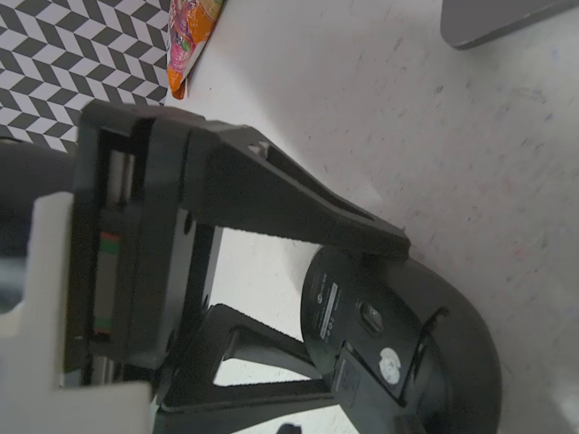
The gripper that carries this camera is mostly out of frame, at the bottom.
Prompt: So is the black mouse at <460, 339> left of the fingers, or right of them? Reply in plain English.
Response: With respect to the fingers, the black mouse at <460, 339> is located on the right.

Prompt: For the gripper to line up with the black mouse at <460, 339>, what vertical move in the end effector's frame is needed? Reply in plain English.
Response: Measured in the wrist cam image, the black mouse at <460, 339>'s vertical distance from the end effector's aim line is 1.4 cm up.

